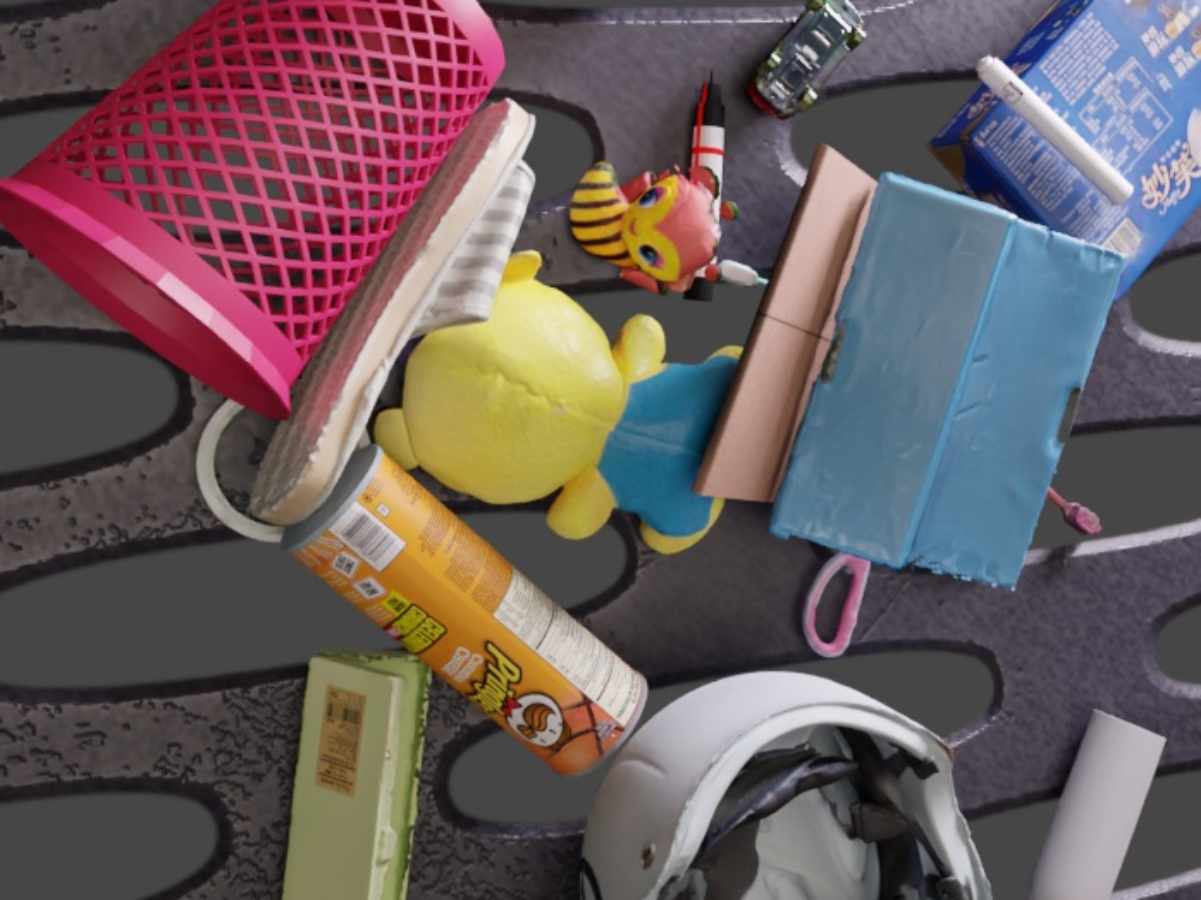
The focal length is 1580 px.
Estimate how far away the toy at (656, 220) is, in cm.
95.6
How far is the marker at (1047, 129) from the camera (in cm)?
100.7
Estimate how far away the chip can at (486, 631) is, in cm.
89.8
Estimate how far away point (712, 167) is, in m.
0.982
